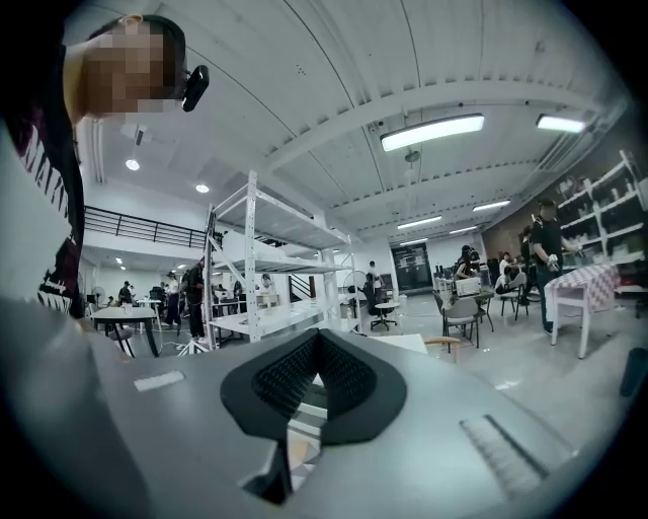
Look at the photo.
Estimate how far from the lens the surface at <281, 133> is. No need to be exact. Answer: 1.5 m
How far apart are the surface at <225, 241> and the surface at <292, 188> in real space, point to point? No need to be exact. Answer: 5.6 m
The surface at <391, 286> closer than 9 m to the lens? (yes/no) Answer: yes
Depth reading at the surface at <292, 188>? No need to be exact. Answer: 2.2 m
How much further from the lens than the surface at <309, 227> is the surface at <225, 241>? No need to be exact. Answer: 4.5 m
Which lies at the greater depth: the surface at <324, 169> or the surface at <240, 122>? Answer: the surface at <324, 169>
